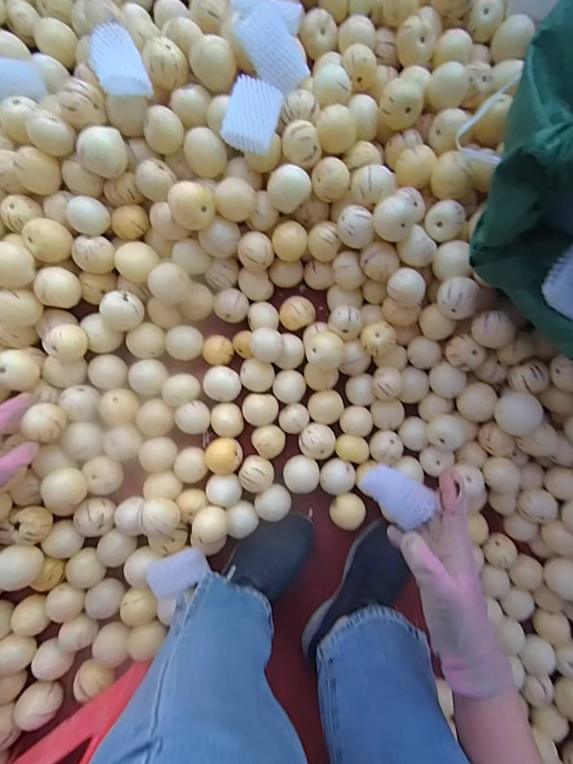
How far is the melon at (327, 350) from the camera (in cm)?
50.8
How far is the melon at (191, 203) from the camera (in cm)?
45.3
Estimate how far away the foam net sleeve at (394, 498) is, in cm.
39.3
